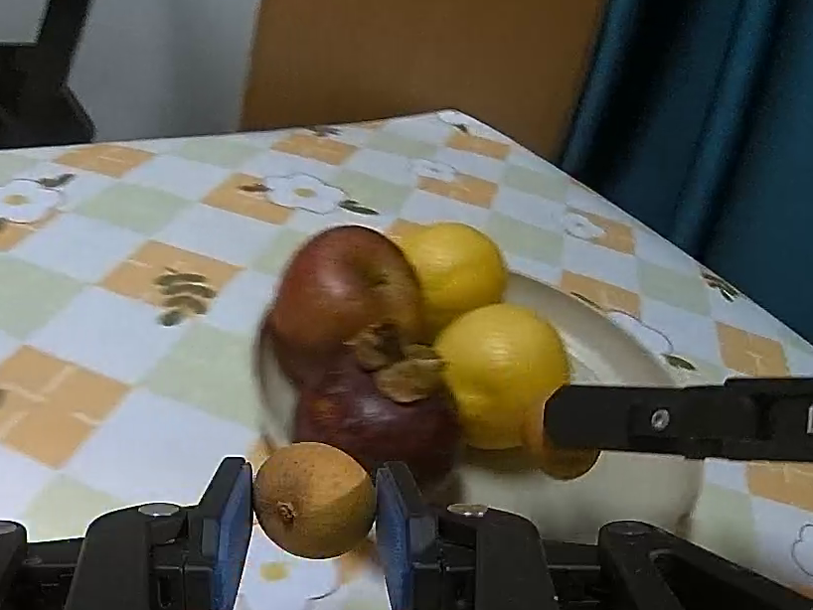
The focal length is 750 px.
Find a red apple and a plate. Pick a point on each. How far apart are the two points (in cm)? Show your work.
Red apple: at (349, 281), depth ≈ 28.5 cm
Plate: at (652, 488), depth ≈ 28.2 cm
Offset in the image plane ≈ 15.4 cm
Depth offset = 28.5 - 28.2 = 0.3 cm
Straight-line distance = √(offset in the image plane² + depth offset²) = √(15.4² + 0.3²) = 15.4 cm
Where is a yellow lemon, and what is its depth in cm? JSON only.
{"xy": [503, 353], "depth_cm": 26.7}
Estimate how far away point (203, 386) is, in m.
0.308
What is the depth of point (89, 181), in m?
0.445
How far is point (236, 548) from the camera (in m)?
0.116
